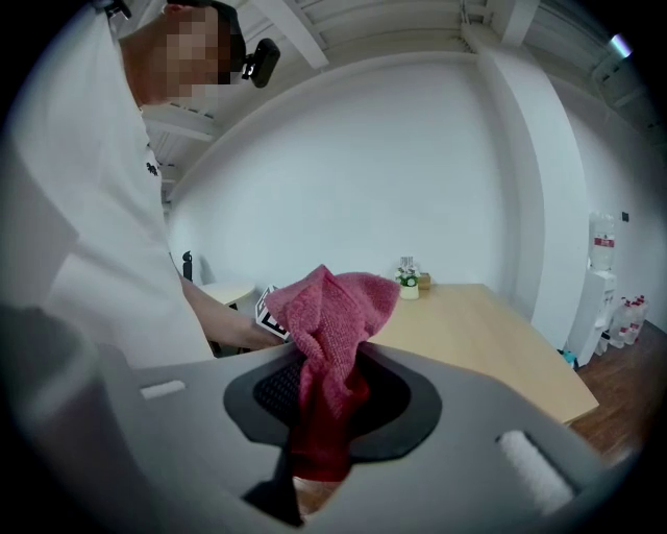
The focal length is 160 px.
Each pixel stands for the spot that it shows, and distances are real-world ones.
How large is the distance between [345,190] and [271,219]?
0.769 m

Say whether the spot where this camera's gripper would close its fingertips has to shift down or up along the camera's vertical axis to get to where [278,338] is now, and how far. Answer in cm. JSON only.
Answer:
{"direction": "down", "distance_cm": 9.9}

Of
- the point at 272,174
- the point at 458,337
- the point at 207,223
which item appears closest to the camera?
the point at 458,337

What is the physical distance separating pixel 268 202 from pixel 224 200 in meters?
0.814

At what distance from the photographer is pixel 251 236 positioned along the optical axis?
5.165 feet

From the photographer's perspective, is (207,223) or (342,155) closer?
(342,155)

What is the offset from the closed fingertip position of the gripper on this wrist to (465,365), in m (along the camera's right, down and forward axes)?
(0.379, 0.238, 0.221)

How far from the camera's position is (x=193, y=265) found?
2.364 metres

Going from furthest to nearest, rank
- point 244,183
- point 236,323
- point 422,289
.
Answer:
1. point 244,183
2. point 422,289
3. point 236,323

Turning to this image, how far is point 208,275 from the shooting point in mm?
2153

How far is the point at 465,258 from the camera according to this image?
0.884 meters

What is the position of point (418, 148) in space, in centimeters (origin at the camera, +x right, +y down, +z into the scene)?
(56.3, -78.6, 85.5)

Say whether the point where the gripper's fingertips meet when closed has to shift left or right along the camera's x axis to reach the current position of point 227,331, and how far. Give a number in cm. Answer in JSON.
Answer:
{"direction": "left", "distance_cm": 23.4}

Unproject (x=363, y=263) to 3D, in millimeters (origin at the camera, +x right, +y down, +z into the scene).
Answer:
(209, -6, 1175)

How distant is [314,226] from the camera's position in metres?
1.269

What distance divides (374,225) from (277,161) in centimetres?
108.7

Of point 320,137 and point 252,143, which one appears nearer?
point 320,137

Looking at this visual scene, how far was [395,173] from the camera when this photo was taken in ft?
3.130

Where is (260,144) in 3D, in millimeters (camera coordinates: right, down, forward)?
(-782, -1241, 1307)

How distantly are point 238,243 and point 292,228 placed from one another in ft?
2.768

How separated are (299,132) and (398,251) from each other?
1315 millimetres

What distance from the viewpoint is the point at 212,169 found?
1.684m

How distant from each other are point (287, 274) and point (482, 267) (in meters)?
1.604

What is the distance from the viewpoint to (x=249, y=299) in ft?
6.007

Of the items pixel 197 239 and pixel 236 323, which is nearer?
pixel 236 323

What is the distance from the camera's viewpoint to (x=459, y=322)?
0.528 metres

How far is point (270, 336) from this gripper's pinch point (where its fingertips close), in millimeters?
251
